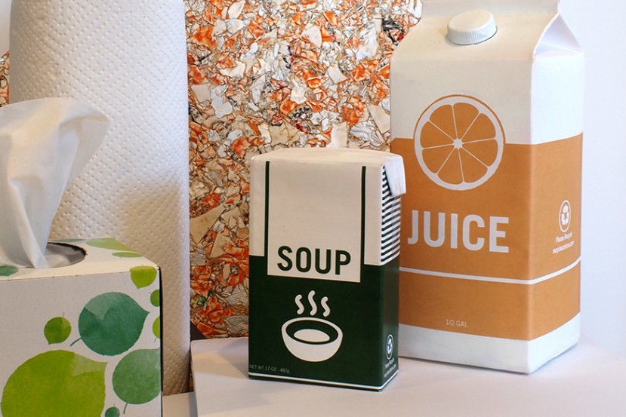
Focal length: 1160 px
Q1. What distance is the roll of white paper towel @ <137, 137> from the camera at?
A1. 774 millimeters

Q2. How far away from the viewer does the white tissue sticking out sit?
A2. 648 millimeters

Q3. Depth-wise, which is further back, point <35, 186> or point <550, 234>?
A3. point <550, 234>

